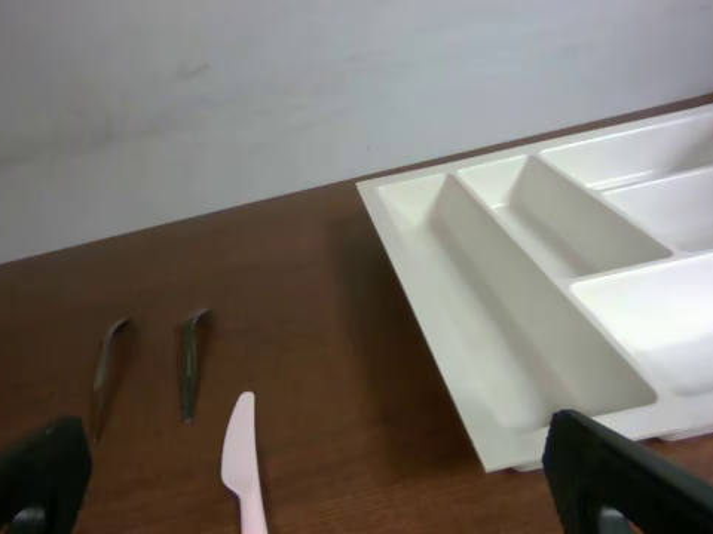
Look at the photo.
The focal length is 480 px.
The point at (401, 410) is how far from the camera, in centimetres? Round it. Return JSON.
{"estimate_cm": 31}
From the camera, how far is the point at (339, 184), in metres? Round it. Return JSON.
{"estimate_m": 0.61}
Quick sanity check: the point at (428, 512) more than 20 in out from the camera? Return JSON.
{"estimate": false}
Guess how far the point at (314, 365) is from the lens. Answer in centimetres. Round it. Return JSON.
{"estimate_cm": 35}
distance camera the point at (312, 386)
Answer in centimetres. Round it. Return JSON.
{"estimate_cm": 33}
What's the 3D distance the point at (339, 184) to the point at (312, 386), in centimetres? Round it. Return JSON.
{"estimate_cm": 33}
